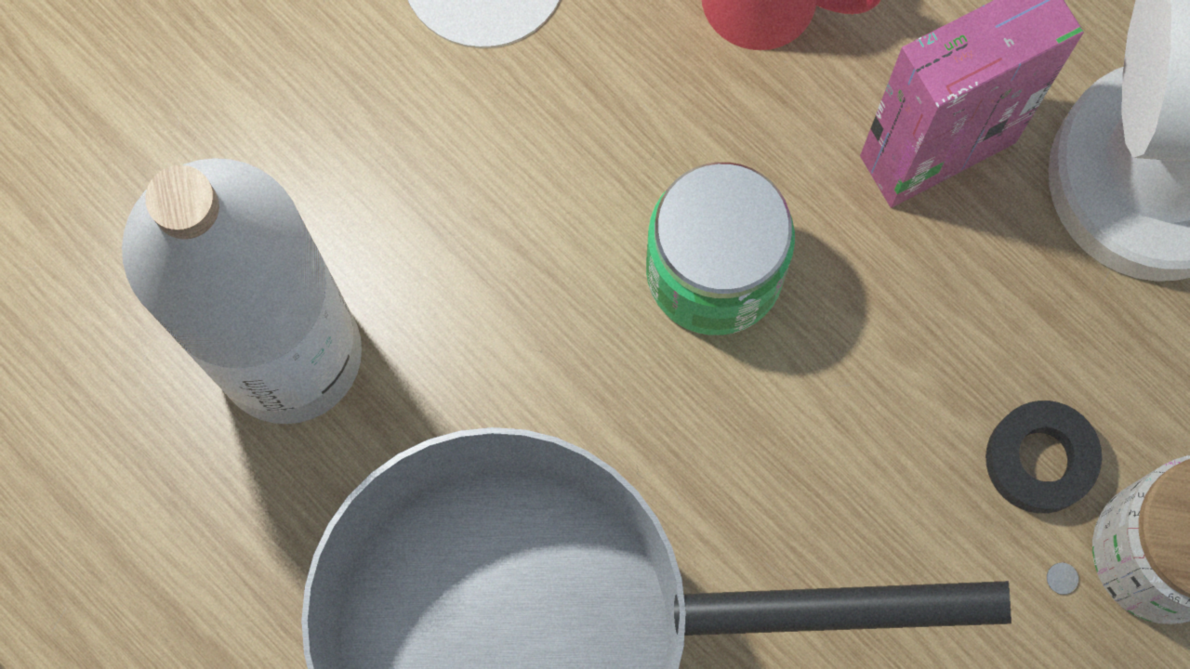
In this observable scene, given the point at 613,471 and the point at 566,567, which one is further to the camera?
the point at 566,567

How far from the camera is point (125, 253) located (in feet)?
3.152

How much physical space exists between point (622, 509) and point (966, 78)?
304 mm

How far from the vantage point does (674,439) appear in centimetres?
118.0

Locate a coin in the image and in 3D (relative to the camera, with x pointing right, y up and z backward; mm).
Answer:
[1062,578], at (270, -141, -1158)

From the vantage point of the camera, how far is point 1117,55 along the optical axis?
48.55 inches

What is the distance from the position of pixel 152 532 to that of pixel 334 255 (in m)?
0.196

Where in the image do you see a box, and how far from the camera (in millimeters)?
(966, 92), 1037 millimeters

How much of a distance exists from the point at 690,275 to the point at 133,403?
13.56 inches

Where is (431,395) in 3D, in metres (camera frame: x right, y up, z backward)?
(-0.097, -0.036, -1.187)

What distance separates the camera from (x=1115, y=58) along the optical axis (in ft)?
4.044

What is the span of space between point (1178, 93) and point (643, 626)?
1.377ft

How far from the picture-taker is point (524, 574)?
1.158 meters

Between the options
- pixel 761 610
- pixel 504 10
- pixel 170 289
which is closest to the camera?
pixel 170 289

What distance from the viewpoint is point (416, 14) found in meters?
1.240

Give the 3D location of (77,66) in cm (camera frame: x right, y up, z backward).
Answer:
(-31.9, 16.6, -123.6)

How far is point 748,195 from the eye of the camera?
3.660 ft

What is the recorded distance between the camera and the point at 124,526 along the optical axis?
1170mm

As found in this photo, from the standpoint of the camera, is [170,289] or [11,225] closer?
[170,289]
